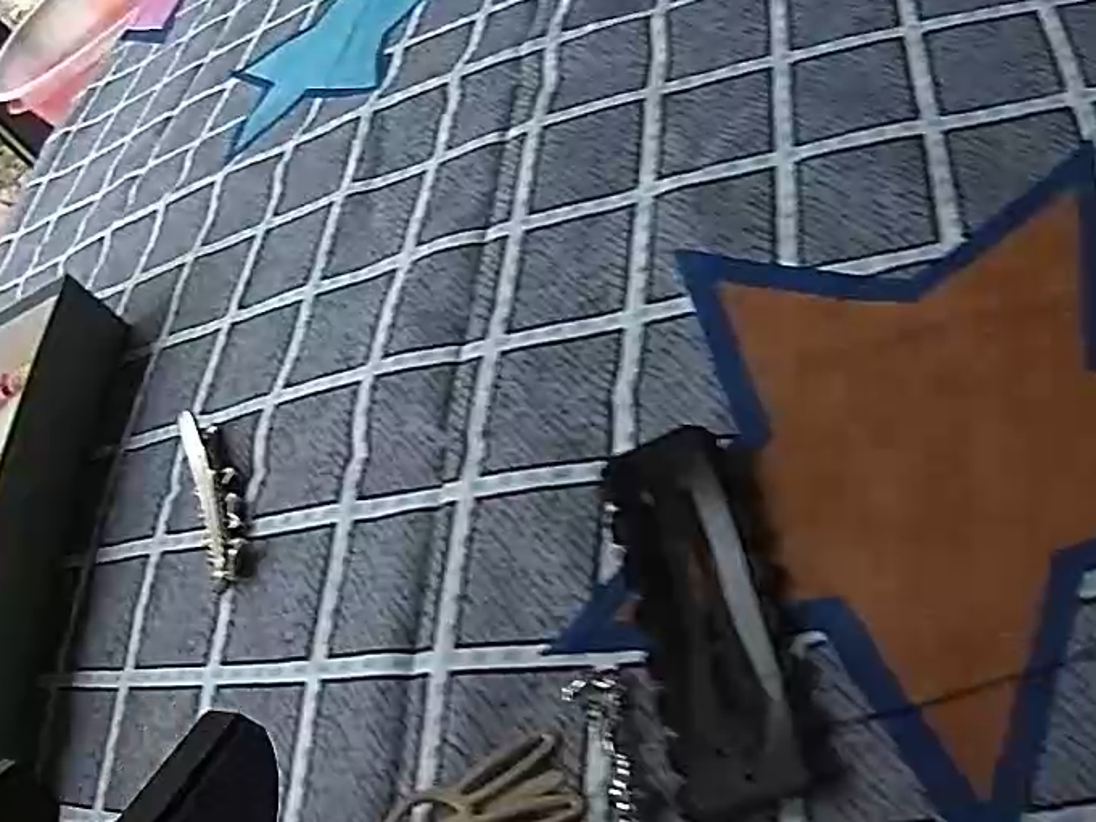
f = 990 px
Operator: teleop here, will the black hair clip at (684,513) fit between the pads at 0.05 metres open?
A. No B. Yes
Robot: B
Operator: Out of the silver hair clip at (219,493) and the black hair clip at (684,513), which is closer in?
A. the silver hair clip B. the black hair clip
Robot: B
Operator: So how far is the black hair clip at (684,513) from the silver hair clip at (219,493)?
A. 0.149 metres B. 0.254 metres C. 0.087 metres D. 0.051 metres
Robot: A
